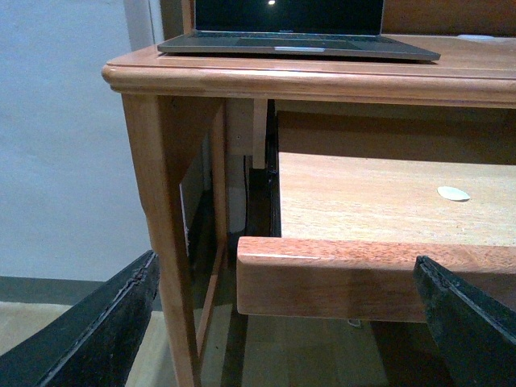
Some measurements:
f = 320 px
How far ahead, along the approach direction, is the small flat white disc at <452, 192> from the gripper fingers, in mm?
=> 164 mm.
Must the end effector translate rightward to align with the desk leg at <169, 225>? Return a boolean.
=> False
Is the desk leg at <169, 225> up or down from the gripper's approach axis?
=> Down.
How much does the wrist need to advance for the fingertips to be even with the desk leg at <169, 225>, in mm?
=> 259 mm.
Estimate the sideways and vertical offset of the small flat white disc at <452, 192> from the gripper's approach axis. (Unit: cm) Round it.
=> 16 cm right, 6 cm down.
